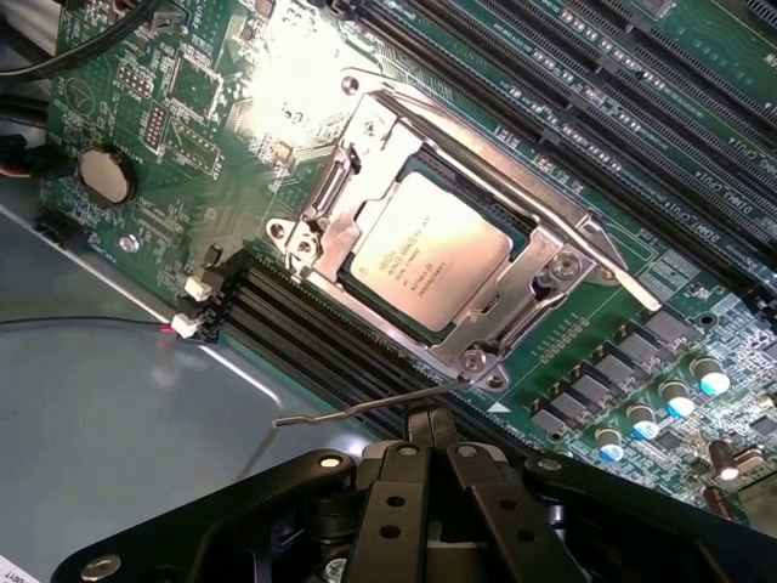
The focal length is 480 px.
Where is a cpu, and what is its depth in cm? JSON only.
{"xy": [419, 255], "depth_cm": 15.0}
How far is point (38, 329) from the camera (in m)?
0.169
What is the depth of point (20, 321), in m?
0.165
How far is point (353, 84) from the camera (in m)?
0.139
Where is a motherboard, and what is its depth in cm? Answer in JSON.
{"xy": [183, 108], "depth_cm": 15.9}
